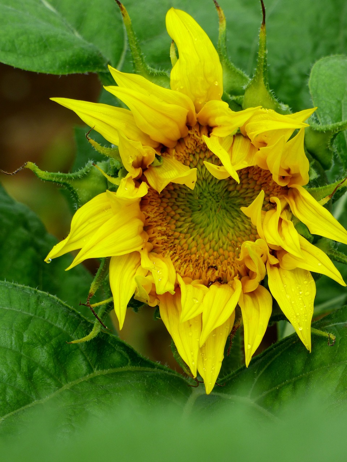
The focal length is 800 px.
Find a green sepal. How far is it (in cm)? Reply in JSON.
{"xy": [76, 181], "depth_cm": 35.0}
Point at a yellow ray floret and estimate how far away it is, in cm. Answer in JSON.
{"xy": [107, 120], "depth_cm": 34.2}
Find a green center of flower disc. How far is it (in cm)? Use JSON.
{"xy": [204, 216], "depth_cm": 36.5}
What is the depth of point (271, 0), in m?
0.467
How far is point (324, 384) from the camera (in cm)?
31.4
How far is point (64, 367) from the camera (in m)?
0.353
